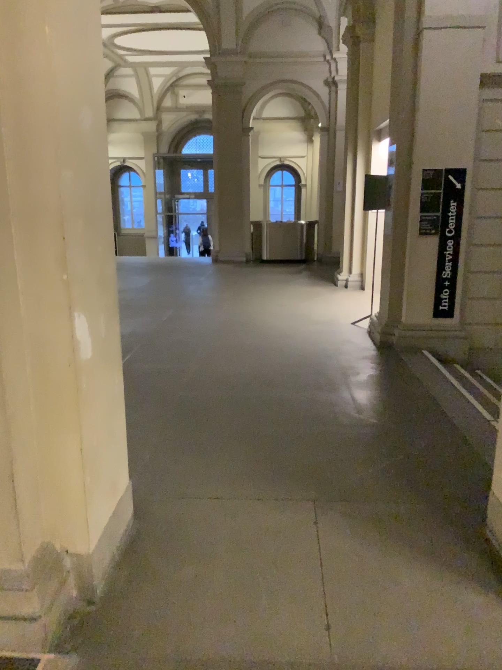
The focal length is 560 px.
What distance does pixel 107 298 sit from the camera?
2.36 m

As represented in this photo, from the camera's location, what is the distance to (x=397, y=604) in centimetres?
219

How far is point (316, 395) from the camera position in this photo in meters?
4.50

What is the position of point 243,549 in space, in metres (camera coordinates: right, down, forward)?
(-0.03, 1.01, 2.55)

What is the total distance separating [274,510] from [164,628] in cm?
93

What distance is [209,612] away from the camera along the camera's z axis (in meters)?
2.15

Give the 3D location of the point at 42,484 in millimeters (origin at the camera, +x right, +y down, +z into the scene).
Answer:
(-773, 581, 2074)

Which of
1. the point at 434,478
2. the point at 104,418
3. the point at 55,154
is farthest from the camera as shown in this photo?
the point at 434,478

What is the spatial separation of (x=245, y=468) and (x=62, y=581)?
1415mm

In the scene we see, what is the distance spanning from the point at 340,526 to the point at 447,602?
633mm

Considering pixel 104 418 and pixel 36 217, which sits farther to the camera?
pixel 104 418

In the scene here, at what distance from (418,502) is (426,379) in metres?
2.13

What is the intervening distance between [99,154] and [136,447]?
1960mm

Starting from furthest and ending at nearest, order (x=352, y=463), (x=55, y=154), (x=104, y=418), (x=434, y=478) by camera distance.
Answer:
(x=352, y=463) → (x=434, y=478) → (x=104, y=418) → (x=55, y=154)

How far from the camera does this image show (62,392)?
6.63 ft

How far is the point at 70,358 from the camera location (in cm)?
201

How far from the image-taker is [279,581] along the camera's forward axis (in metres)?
2.33

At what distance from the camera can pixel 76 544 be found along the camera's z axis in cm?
217

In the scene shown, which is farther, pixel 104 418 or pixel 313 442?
pixel 313 442

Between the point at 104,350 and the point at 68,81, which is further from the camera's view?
the point at 104,350

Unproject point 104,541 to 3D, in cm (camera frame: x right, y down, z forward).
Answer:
(-59, 86, 225)

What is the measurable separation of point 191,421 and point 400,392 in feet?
5.72

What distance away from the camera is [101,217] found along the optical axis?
2309 millimetres
